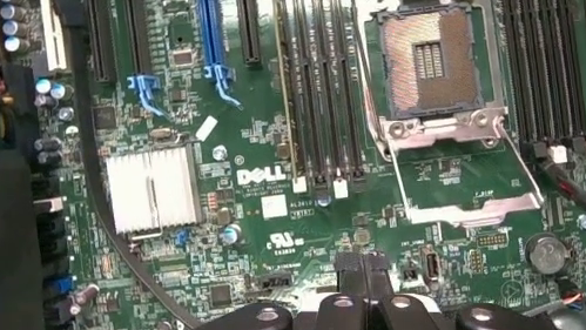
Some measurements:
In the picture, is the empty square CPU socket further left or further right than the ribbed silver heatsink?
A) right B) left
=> A
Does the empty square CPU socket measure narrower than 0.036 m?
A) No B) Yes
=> A
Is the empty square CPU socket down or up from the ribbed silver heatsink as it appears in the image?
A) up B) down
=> A
